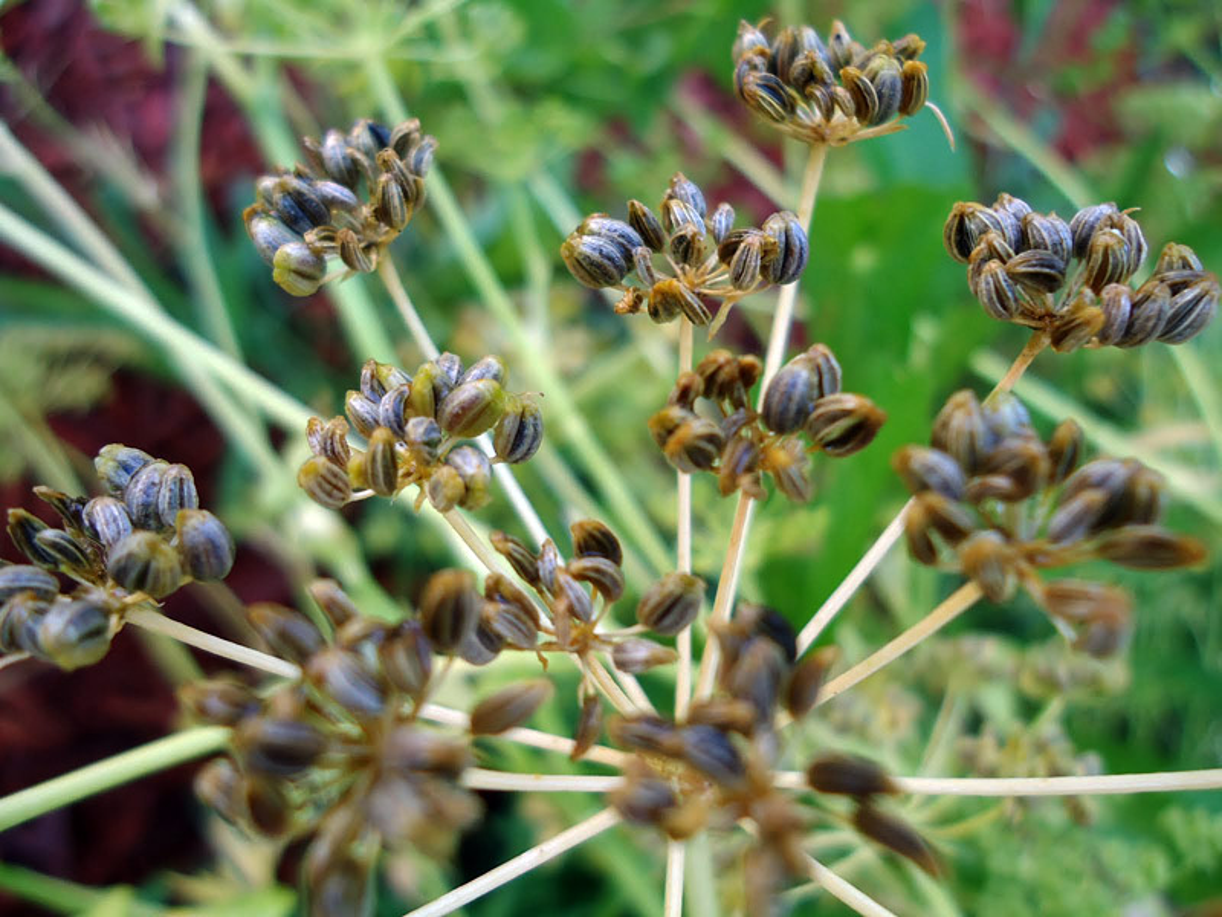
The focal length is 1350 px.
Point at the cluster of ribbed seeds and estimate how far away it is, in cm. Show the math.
Position in the image: (1036, 514)
Endpoints: (905, 447), (1195, 563)
Apparent span = √((1195 − 905)² + (563 − 447)²) = 312 px
True span ≈ 1.3 cm
Depth = focal length × true span ÷ apparent span = 1350 × 1.3 ÷ 312 = 5.6 cm
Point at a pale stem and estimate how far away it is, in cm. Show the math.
Position in the image: (746, 503)
Endpoints: (700, 696), (819, 145)
Apparent span = √((819 − 700)² + (696 − 145)²) = 564 px
True span ≈ 2.8 cm
Depth = focal length × true span ÷ apparent span = 1350 × 2.8 ÷ 564 = 6.7 cm
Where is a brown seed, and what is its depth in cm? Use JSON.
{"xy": [509, 706], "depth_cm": 5.6}
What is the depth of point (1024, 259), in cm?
6.5
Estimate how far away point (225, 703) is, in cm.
5.5
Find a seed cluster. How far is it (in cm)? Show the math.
Position in the image: (749, 758)
Endpoints: (691, 709), (935, 868)
Apparent span = √((935 − 691)² + (868 − 709)²) = 291 px
True span ≈ 1.1 cm
Depth = focal length × true span ÷ apparent span = 1350 × 1.1 ÷ 291 = 5.1 cm
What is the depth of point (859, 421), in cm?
6.1
